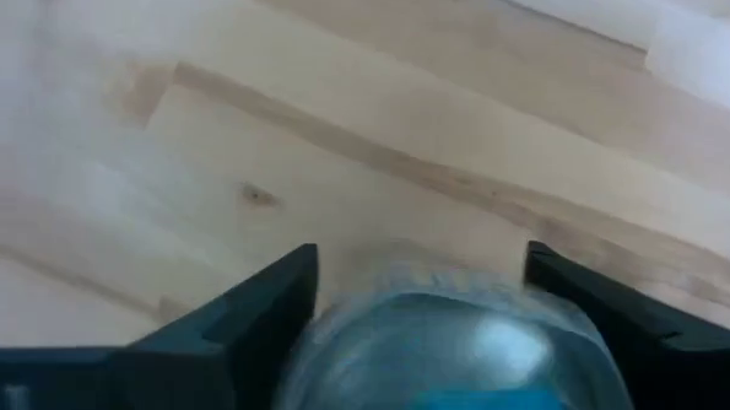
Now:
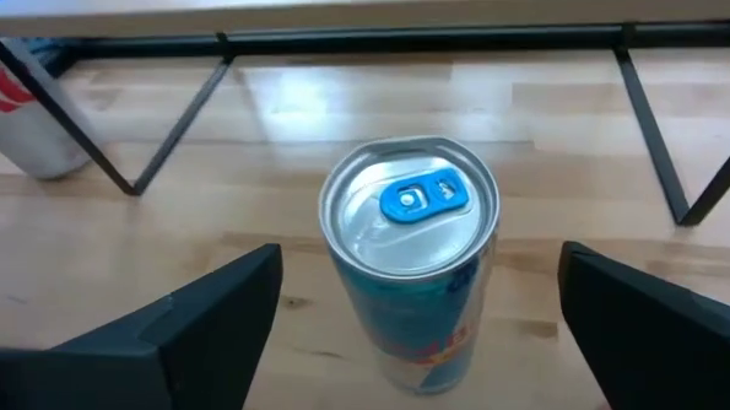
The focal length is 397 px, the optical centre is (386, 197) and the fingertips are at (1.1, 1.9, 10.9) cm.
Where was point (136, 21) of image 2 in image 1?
out of view
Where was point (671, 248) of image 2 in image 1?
out of view
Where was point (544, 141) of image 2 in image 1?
[661, 58]
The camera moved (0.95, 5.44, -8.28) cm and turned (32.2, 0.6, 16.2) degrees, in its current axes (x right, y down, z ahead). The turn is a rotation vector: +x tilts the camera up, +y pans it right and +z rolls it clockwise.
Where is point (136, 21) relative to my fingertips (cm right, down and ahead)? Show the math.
Match in image 1: out of view, so can't triangulate
Estimated depth ≈ 19.4 cm
Right of the camera ≈ -12.4 cm
Down from the camera ≈ -8.7 cm
Offset = (right, down, depth) − fingertips = (-12.4, -8.7, 19.4) − (1.1, 1.9, 10.9) = (-13.5, -10.6, 8.5) cm
Between the fingers? no
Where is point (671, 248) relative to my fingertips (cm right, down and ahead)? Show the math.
Match in image 1: out of view, so can't triangulate
Estimated depth ≈ 23.9 cm
Right of the camera ≈ 17.4 cm
Down from the camera ≈ 3.1 cm
Offset = (right, down, depth) − fingertips = (17.4, 3.1, 23.9) − (1.1, 1.9, 10.9) = (16.3, 1.2, 13.0) cm
Between the fingers? no
